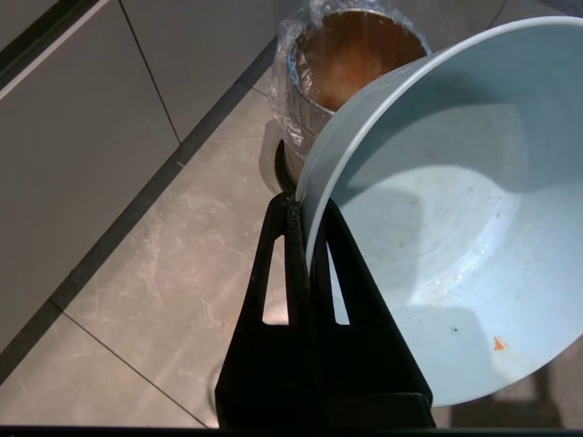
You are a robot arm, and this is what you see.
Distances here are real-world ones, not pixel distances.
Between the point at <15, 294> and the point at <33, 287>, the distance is 0.028 m.
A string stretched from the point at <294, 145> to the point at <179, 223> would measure 0.313 m.
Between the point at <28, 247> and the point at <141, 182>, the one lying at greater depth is the point at <141, 182>.
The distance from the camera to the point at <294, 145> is 0.599 m.
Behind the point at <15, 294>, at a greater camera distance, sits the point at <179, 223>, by 0.239 m.
